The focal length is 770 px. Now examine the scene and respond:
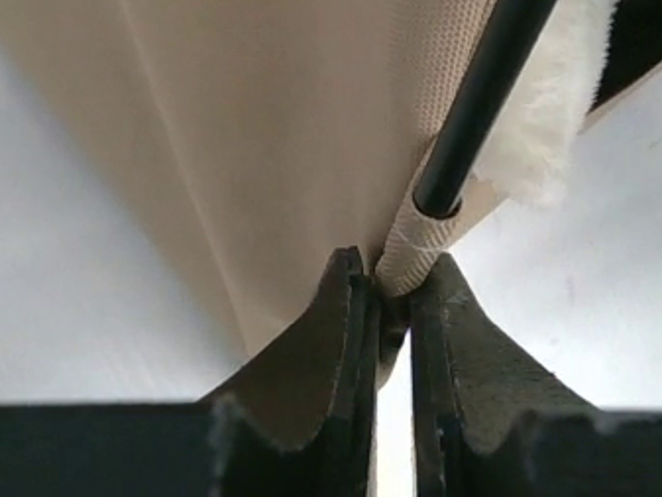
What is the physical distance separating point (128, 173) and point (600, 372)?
8.77 inches

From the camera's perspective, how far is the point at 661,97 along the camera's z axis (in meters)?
0.357

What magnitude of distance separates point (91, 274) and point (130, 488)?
0.273 metres

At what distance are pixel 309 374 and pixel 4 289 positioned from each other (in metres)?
0.229

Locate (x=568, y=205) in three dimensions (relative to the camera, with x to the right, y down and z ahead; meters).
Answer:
(0.109, -0.020, 0.345)

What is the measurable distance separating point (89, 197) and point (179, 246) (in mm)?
38

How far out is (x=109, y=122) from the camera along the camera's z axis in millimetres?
281

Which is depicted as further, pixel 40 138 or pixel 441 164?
pixel 40 138

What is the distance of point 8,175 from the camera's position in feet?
0.941

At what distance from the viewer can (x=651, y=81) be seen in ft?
1.163

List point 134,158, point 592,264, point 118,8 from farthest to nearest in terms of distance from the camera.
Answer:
point 592,264 → point 134,158 → point 118,8

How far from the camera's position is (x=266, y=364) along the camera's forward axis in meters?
0.092

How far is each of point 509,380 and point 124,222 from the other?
0.235 m

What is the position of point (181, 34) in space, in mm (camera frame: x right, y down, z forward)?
(-42, -61, 220)

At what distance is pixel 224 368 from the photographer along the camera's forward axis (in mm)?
308

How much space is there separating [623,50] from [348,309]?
274mm

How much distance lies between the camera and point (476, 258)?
333 mm

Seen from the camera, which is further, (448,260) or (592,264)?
(592,264)

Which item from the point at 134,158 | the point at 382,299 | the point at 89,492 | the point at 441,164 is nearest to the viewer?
the point at 89,492

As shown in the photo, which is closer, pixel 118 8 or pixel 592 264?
pixel 118 8

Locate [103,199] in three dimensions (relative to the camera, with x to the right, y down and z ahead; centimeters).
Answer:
(-8.4, -1.9, 29.5)

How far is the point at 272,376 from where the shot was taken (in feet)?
0.287

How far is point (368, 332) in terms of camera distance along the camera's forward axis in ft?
0.348
